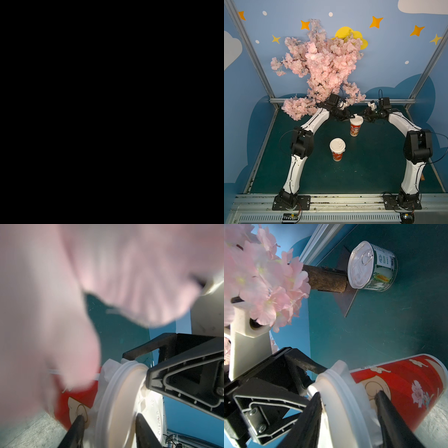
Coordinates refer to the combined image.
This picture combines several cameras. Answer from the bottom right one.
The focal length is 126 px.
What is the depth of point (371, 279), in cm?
22.0
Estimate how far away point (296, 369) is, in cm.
17.4
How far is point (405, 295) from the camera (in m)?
0.225
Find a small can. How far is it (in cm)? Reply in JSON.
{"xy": [373, 265], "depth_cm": 20.6}
